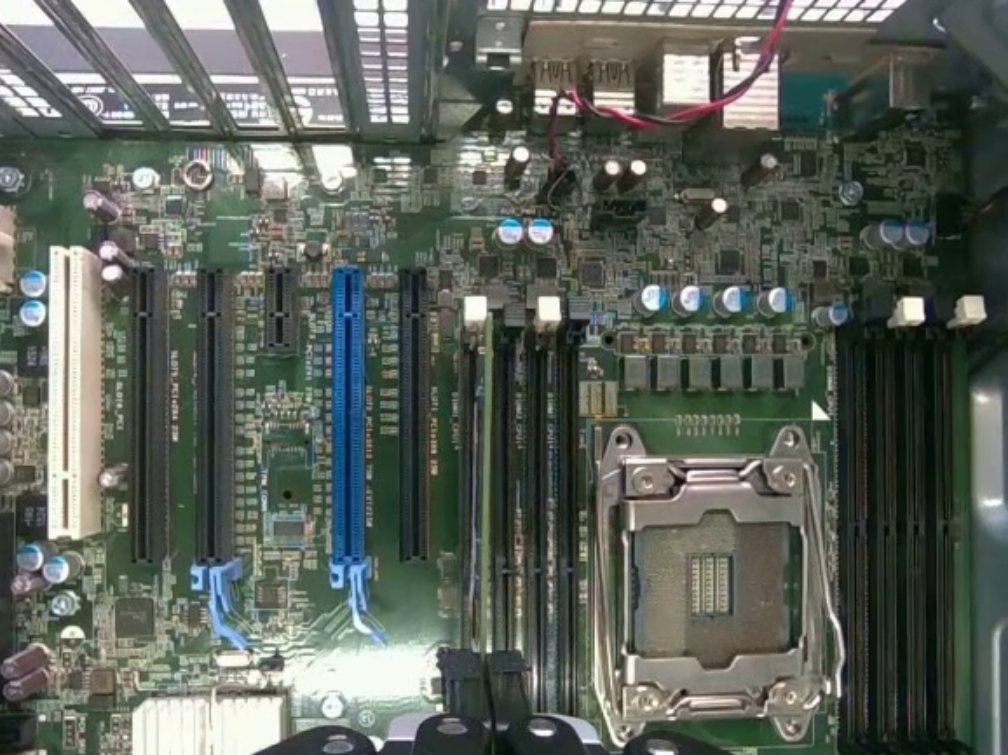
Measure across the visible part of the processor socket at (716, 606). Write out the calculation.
True span ~ 8.3 cm
Edges: (715, 458), (717, 716)
Span in pixels = sqrt((717 - 715)**2 + (716 - 458)**2) = 258 px
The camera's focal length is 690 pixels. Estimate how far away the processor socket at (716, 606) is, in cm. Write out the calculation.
Depth = focal length * true span / span in pixels = 690 * 8.3 / 258 = 22.2 cm
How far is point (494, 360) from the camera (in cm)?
21.7
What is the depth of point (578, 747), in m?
0.094
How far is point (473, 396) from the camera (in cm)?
21.9
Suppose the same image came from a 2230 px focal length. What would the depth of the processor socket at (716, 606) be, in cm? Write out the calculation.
Depth = focal length * true span / span in pixels = 2230 * 8.3 / 258 = 71.7 cm
